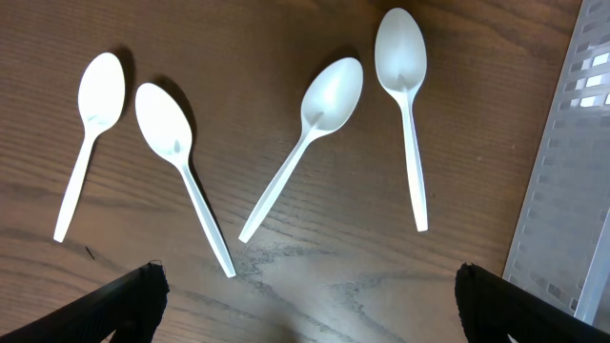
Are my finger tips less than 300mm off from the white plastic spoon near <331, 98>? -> Yes
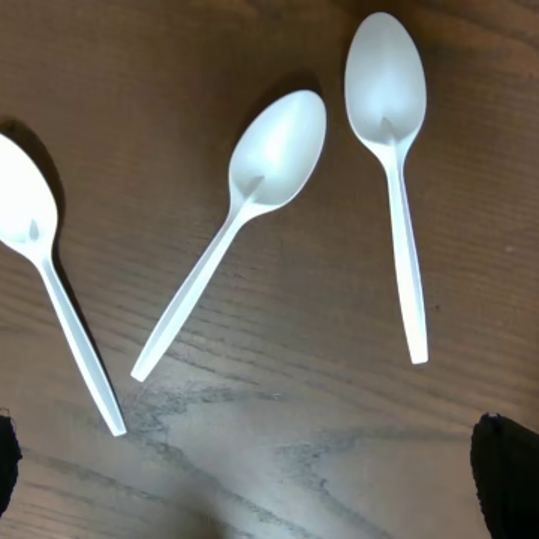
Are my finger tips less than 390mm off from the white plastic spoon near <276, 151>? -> Yes
